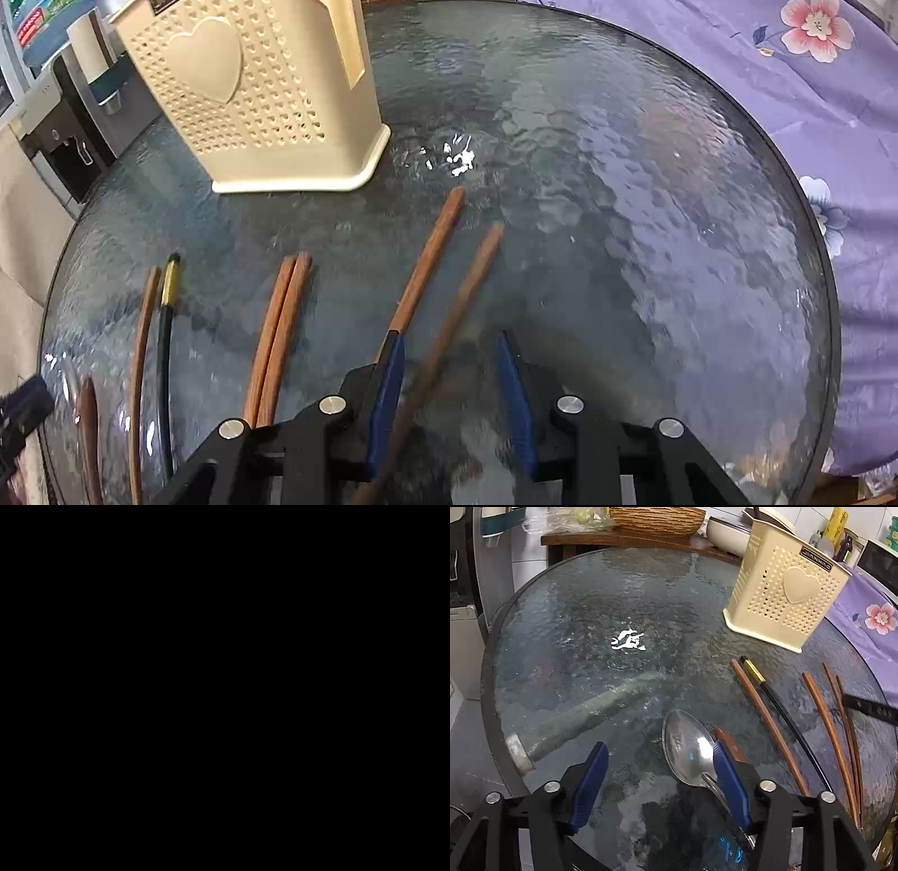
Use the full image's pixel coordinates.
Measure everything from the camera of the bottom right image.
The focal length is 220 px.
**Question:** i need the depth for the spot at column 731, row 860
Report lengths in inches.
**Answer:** Approximately 4.2 inches.

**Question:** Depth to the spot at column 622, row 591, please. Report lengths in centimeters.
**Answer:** Approximately 29.4 centimeters.

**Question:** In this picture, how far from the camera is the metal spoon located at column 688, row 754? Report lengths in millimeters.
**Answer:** Approximately 135 millimeters.

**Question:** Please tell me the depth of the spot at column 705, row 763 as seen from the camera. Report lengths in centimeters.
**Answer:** Approximately 13.7 centimeters.

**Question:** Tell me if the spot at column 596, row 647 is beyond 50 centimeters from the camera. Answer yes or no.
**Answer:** No.

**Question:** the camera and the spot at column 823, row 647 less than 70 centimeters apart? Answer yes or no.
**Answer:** Yes.

